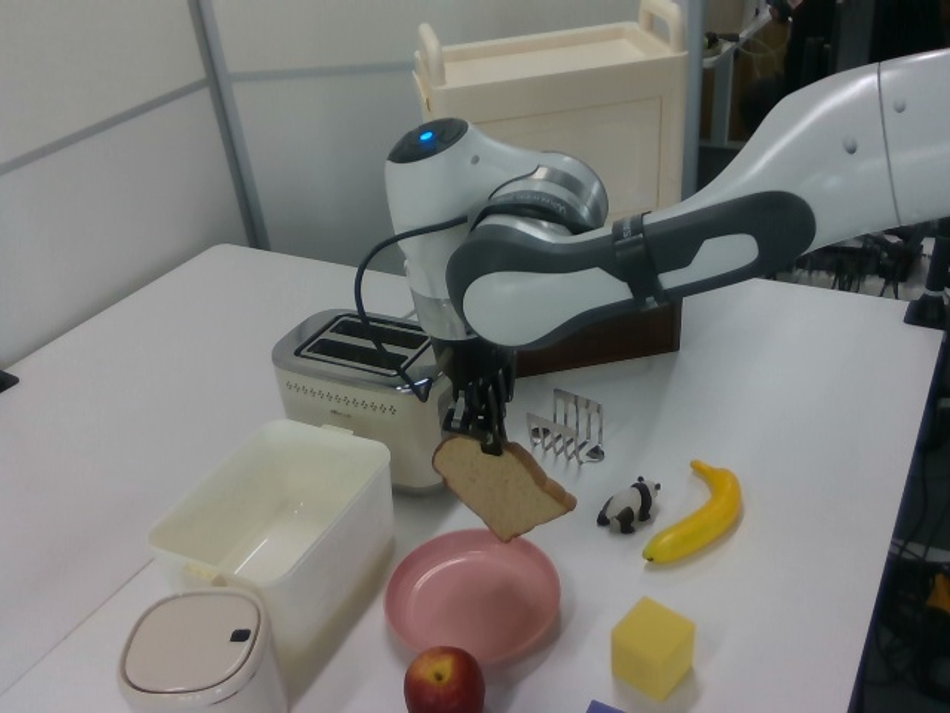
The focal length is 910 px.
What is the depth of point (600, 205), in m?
0.722
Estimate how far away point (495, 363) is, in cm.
83.4
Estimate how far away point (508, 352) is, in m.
0.845
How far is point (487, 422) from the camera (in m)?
0.900
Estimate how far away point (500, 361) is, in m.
0.839
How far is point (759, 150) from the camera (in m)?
0.597
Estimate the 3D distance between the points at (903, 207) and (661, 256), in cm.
15.6
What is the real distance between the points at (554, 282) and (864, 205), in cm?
20.7
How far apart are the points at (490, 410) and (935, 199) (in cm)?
44.3
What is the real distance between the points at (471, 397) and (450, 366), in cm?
3.8
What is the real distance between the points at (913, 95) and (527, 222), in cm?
26.0
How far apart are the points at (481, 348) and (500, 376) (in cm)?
7.5
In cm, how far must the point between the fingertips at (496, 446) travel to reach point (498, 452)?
1.3
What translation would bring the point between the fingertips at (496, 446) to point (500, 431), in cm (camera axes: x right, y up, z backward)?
0.4, 1.7, 1.4
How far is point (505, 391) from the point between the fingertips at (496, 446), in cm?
7.5
